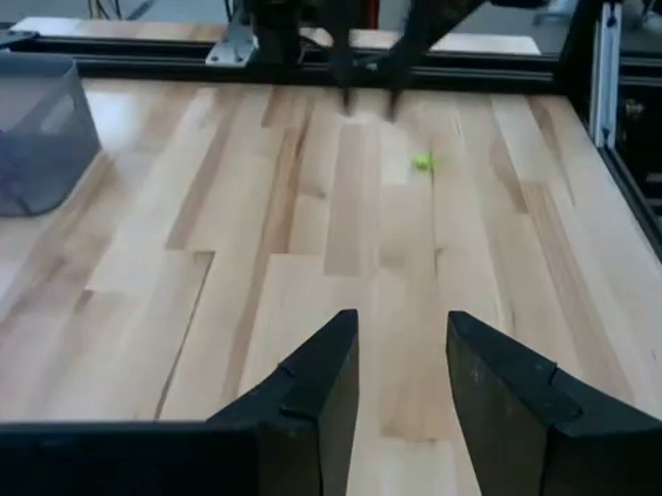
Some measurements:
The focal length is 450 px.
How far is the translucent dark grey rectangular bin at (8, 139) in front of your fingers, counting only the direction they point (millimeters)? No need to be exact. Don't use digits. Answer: Two hundred thirty-nine millimetres
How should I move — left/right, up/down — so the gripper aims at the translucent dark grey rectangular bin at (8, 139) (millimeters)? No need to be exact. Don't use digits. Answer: Left by two hundred seventy-five millimetres; up by twenty-two millimetres
